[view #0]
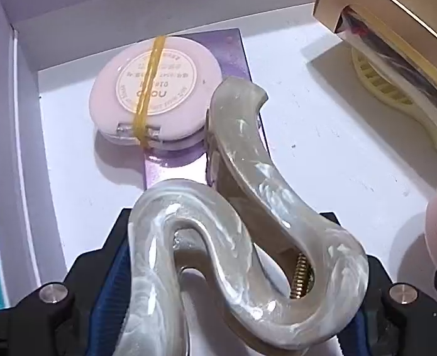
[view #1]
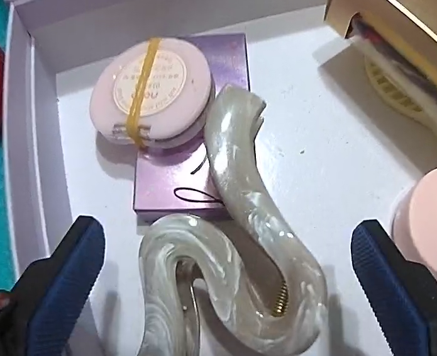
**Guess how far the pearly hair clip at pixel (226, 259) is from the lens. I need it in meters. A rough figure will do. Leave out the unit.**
0.12

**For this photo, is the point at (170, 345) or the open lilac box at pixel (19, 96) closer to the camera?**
point at (170, 345)

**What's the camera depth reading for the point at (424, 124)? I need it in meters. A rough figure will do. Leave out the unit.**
0.17

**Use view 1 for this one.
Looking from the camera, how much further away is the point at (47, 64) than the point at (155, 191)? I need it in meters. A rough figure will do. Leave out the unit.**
0.03

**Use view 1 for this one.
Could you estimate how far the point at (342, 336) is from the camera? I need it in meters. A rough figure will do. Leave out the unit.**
0.14

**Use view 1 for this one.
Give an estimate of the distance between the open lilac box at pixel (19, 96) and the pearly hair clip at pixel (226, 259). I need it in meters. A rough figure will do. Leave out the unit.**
0.10

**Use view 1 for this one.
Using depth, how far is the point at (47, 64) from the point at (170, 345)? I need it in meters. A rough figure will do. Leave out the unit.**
0.15

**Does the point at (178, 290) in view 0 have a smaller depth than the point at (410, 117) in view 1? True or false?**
true

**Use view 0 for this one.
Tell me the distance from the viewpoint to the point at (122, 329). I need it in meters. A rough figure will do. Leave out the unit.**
0.08

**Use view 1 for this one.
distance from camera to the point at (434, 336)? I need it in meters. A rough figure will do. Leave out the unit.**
0.07

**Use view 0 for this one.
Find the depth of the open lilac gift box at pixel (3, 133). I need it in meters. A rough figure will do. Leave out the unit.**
0.12

